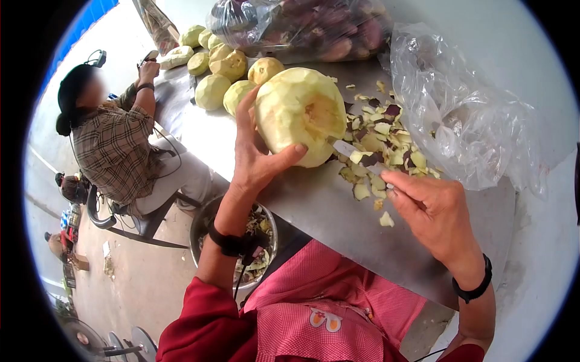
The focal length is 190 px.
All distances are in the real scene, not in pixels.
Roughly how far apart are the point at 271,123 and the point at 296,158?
0.056m

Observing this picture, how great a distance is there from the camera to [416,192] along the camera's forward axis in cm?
16.2

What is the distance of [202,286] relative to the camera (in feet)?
0.765

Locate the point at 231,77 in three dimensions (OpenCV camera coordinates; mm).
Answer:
(-198, -283, 401)

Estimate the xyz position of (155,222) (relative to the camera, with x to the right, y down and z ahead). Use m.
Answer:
(-0.800, 0.198, 0.725)

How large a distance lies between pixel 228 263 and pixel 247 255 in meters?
0.044

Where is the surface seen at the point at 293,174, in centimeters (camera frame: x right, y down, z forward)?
(-2.3, -1.6, 30.8)

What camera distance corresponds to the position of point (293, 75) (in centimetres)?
20.0

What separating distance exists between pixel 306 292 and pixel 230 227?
0.762 ft

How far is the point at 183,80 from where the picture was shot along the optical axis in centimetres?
50.5

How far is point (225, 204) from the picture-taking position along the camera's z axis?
25.2 cm

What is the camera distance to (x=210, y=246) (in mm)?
257

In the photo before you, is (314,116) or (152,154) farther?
(152,154)

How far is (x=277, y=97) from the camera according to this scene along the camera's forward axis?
0.651ft

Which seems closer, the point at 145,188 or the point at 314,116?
the point at 314,116

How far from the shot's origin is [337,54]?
0.380 m

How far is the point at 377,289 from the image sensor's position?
15.13 inches

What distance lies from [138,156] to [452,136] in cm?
95.6

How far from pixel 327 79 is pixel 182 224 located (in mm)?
1435

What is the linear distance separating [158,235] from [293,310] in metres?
1.495
